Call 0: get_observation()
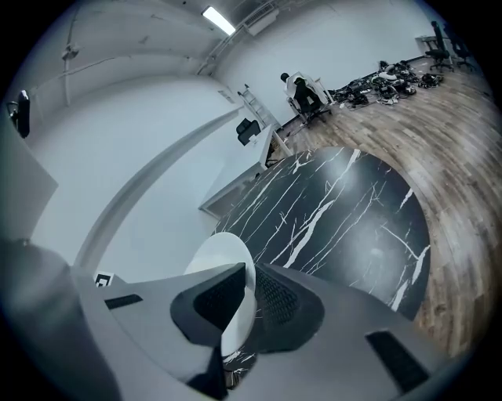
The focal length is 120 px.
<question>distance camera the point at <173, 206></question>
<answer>It's roughly 44.5 inches from the lens.</answer>
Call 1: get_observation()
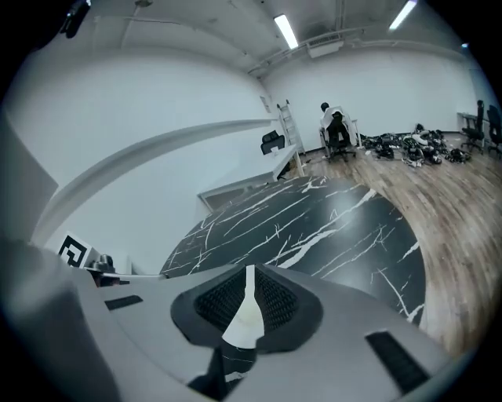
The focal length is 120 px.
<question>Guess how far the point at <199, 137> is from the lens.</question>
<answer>Maybe 53.2 inches.</answer>
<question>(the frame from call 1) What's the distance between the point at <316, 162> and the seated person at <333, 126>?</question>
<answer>My estimate is 39.2 inches.</answer>
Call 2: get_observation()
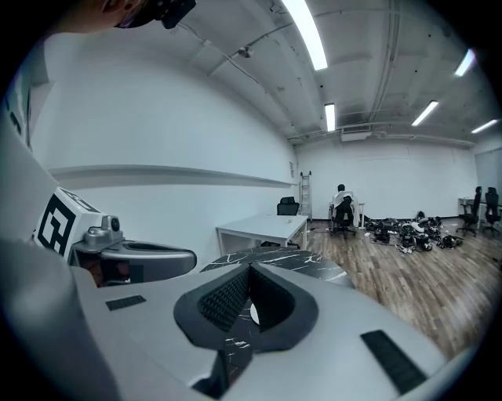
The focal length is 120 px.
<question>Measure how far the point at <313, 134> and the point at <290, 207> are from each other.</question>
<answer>That's roughly 107.9 inches.</answer>
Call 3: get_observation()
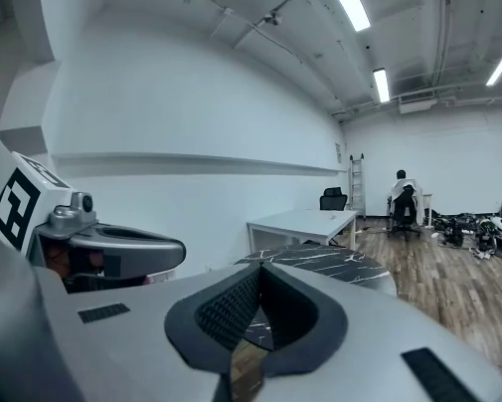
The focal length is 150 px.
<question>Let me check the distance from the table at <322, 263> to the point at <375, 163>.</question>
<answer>Just about 163.3 inches.</answer>
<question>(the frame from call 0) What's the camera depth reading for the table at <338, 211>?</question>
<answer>Depth: 9.0 inches.</answer>
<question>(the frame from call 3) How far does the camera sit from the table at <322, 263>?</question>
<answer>The table at <322, 263> sits about 28.5 inches away.</answer>
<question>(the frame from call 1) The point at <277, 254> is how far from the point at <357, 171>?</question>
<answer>Around 87.7 inches.</answer>
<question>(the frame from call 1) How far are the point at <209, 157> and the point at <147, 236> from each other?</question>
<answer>~45.7 inches</answer>
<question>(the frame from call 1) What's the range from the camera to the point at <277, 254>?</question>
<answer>9.8 inches, roughly.</answer>
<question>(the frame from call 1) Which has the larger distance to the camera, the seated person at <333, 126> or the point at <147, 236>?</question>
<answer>The seated person at <333, 126>, it's more distant.</answer>
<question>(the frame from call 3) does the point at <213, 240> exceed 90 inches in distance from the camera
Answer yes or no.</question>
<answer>no</answer>
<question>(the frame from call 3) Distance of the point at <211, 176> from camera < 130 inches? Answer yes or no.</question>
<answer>yes</answer>
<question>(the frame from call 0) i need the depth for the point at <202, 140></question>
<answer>Roughly 67.1 inches from the viewpoint.</answer>
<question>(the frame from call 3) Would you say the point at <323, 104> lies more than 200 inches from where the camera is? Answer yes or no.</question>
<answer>no</answer>
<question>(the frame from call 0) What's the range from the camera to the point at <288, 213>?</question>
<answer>The point at <288, 213> sits about 13.4 inches away.</answer>
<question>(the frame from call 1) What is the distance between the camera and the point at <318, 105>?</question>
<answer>103.8 inches.</answer>
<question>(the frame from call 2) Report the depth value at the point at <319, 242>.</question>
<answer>Close to 92.7 inches.</answer>
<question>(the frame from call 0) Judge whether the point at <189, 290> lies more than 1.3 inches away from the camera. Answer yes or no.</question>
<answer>yes</answer>
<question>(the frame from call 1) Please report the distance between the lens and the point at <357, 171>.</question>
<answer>60.8 inches from the camera.</answer>
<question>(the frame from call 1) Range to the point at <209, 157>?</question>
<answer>Close to 57.9 inches.</answer>
